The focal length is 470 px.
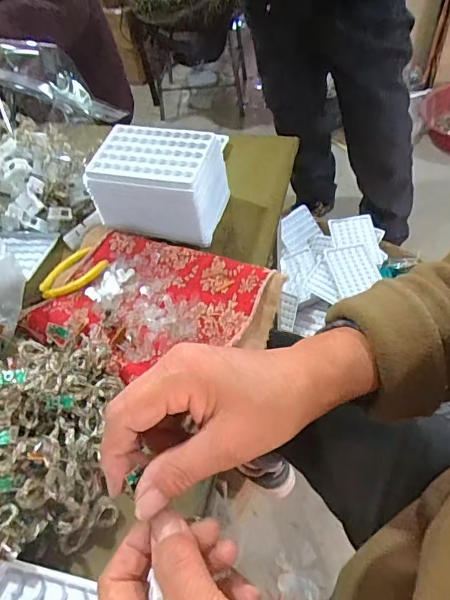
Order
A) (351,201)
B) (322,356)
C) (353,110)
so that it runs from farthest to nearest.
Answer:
(351,201), (353,110), (322,356)

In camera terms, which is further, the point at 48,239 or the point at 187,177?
the point at 48,239

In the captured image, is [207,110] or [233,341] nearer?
[233,341]

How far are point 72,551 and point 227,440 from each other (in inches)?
7.62

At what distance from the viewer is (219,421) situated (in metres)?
0.238

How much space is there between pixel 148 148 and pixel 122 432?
1.155ft

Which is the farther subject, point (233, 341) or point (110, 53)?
point (110, 53)

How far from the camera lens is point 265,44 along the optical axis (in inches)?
40.28

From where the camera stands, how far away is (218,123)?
1.929 m

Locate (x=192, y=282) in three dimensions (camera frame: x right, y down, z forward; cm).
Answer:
(-3.3, -1.8, 47.3)

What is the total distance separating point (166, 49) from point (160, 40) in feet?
0.139

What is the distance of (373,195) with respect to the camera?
3.824ft

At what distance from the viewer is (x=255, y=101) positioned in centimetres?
195.9

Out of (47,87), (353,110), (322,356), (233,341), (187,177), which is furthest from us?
(353,110)

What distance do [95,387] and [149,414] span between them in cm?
18.0

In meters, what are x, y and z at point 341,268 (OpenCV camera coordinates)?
(0.241, -0.066, 0.968)

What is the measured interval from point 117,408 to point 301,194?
1287mm

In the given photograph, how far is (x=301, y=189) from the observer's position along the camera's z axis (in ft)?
4.643

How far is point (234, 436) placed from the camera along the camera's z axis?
0.781ft

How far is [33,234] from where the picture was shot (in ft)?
1.782

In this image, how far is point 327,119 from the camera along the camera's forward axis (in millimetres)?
1219

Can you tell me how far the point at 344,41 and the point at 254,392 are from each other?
85.9 centimetres

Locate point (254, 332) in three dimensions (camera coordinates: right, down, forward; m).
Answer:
(0.028, 0.030, 0.436)
